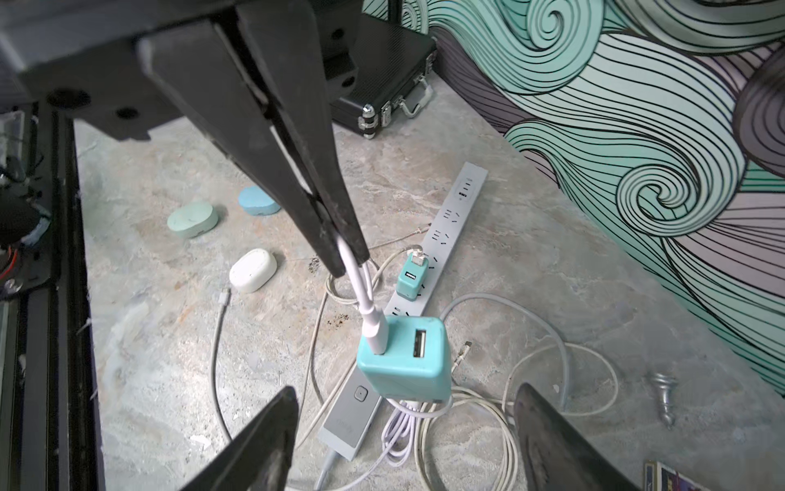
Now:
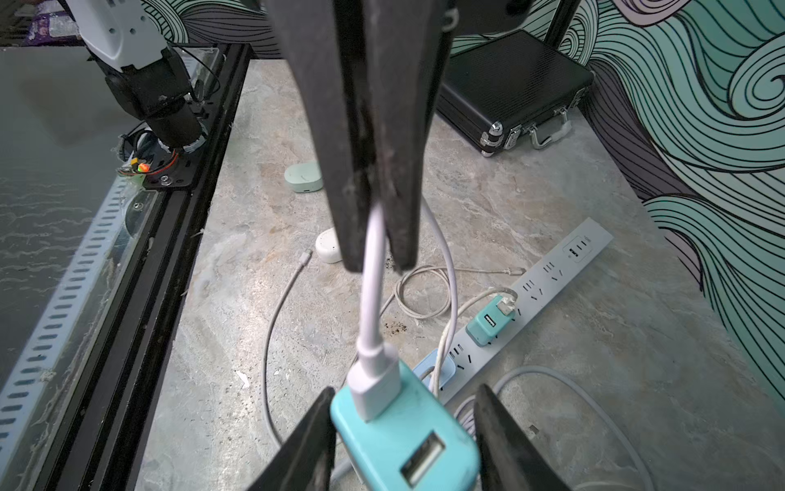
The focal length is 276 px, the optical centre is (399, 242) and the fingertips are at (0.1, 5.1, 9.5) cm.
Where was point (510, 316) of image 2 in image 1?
[424, 265]
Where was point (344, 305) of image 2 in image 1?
[282, 324]
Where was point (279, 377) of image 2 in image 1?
[240, 419]
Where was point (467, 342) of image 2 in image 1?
[401, 302]
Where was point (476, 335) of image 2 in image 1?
[405, 293]
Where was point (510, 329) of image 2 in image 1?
[433, 276]
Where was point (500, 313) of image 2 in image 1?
[416, 266]
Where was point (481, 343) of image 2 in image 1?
[412, 297]
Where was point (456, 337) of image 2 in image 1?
[391, 302]
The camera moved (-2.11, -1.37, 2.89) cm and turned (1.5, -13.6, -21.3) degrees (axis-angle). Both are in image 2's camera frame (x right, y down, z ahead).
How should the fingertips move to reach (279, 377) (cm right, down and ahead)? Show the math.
In image 1: (240, 419)
Lens distortion: small, but non-square pixels can throw off triangulation
Depth by eye ~ 30.8 cm
Right of the camera ~ -13.4 cm
Down from the camera ~ 14.1 cm
Offset = (right, down, depth) - fingertips = (-13.4, 14.1, 30.8) - (0.1, 5.1, 9.5) = (-13.5, 9.0, 21.3) cm
Between the fingers? no
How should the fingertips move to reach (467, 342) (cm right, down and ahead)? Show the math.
In image 1: (401, 302)
Lens distortion: small, but non-square pixels can throw off triangulation
Depth by eye ~ 31.1 cm
Right of the camera ~ 7.7 cm
Down from the camera ~ 10.4 cm
Offset = (right, down, depth) - fingertips = (7.7, 10.4, 31.1) - (0.1, 5.1, 9.5) = (7.6, 5.3, 21.6) cm
Between the fingers? no
